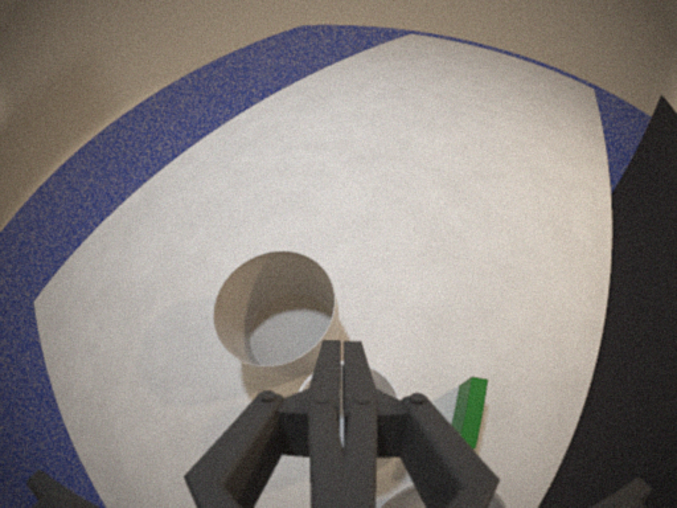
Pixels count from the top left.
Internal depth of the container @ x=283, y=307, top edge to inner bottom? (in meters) Approx. 0.079 m.
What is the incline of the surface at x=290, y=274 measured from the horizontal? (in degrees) Approx. 85°.
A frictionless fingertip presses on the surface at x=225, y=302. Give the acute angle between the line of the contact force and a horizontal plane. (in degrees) Approx. 1°.
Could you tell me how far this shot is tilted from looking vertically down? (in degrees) Approx. 36°.
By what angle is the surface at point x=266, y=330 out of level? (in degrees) Approx. 0°.
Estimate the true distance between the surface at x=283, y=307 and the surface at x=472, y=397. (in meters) Approx. 0.233 m.
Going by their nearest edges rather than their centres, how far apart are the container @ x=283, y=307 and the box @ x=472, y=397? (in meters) Approx. 0.135 m.
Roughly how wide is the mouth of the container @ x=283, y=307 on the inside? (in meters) Approx. 0.118 m.
